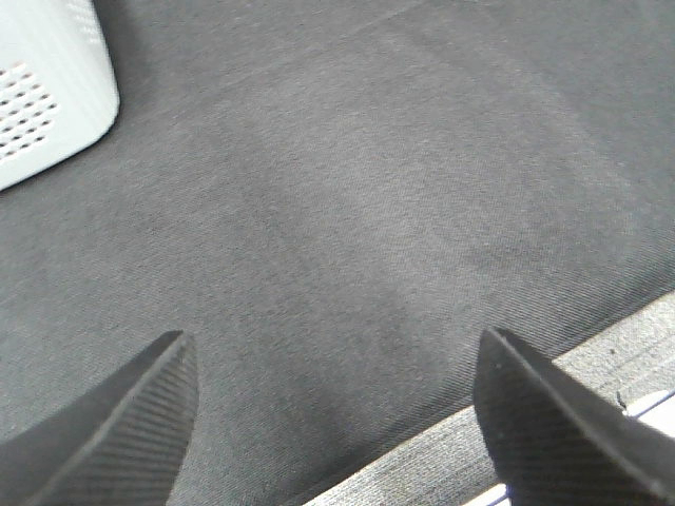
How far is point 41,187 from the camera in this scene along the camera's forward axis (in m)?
0.388

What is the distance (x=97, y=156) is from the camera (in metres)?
0.397

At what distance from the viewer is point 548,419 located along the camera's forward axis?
0.087 m

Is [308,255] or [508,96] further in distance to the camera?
[508,96]

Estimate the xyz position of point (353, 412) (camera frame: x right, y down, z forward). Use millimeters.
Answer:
(11, 112, 319)

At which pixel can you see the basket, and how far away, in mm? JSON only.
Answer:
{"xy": [47, 95], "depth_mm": 338}

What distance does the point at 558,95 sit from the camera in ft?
1.337

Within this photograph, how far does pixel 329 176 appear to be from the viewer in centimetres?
38.5

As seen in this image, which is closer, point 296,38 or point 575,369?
point 575,369

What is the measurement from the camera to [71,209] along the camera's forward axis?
38.0 cm

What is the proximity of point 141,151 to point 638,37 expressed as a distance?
407 millimetres

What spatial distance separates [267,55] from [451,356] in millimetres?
279

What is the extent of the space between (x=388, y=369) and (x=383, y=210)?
0.111m

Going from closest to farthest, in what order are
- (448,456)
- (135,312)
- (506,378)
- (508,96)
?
(506,378) → (448,456) → (135,312) → (508,96)

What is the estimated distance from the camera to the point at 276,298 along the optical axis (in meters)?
0.349

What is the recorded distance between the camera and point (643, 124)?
0.395m

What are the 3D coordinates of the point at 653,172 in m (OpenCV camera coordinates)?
(0.229, -0.042, 0.379)

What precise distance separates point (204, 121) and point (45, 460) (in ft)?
1.194
